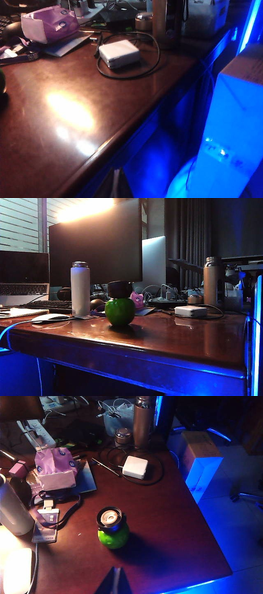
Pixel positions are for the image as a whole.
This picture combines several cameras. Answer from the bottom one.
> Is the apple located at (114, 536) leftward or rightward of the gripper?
Left.
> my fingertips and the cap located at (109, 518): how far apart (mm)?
347 mm.
